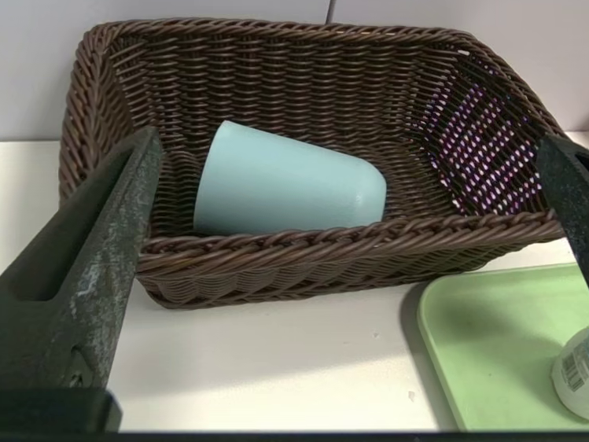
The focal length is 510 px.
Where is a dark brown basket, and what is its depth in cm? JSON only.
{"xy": [399, 94], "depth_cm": 41.9}
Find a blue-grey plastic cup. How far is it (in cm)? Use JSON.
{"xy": [280, 183], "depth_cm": 28.3}
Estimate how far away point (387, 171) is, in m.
0.410
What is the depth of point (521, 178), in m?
0.344
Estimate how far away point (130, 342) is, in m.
0.284
